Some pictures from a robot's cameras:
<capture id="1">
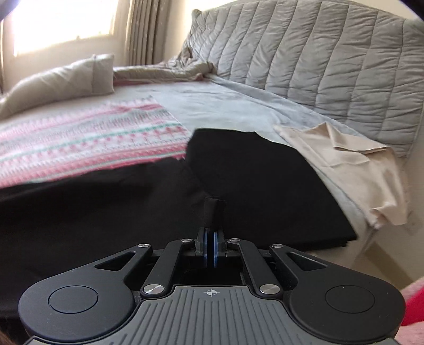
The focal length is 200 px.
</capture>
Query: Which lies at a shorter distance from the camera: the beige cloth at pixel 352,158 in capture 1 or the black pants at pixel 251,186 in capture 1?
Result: The black pants are closer.
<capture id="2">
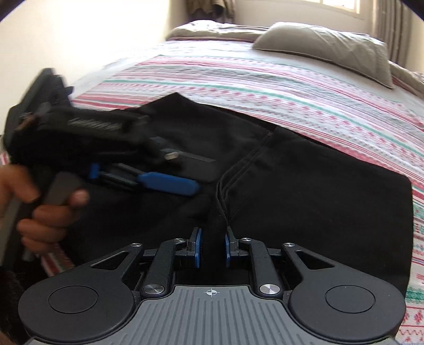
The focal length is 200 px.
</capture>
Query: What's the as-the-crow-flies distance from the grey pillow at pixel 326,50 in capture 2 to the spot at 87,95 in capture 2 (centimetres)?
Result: I'd say 92.1 centimeters.
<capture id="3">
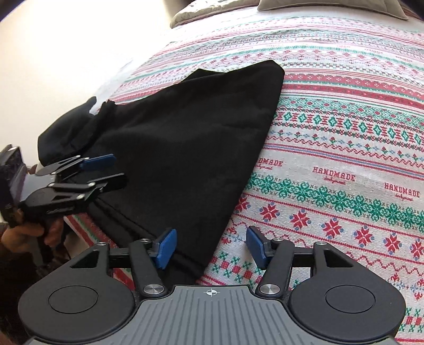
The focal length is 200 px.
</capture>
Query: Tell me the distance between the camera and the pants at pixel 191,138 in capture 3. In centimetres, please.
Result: Its depth is about 23.2 centimeters.
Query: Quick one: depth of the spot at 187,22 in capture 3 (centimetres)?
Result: That's 94.5 centimeters.
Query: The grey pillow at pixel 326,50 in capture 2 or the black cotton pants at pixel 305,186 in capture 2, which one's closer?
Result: The black cotton pants are closer.
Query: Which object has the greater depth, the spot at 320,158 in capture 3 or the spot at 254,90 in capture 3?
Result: The spot at 254,90 in capture 3 lies farther out.
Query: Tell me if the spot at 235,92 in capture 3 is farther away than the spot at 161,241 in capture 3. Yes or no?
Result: Yes
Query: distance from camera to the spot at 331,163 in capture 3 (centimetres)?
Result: About 15.5 centimeters.
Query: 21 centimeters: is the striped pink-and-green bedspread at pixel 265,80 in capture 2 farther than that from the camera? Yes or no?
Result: Yes
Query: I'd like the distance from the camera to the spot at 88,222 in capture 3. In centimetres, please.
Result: It's about 24.7 centimeters away.
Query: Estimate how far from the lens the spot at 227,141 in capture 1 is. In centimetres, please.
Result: Depth: 37.4 centimeters.
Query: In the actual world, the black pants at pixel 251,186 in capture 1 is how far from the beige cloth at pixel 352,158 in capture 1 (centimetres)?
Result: 32.8 centimeters
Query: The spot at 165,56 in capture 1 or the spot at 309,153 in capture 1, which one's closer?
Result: The spot at 309,153 in capture 1 is the nearer one.
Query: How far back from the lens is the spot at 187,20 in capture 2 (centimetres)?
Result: It's roughly 168.5 centimeters from the lens.
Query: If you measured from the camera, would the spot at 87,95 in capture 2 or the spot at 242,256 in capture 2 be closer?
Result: Should be the spot at 242,256 in capture 2.
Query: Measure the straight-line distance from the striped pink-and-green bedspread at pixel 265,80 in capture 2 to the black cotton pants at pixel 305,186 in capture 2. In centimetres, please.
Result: Best guess: 36.2 centimeters.
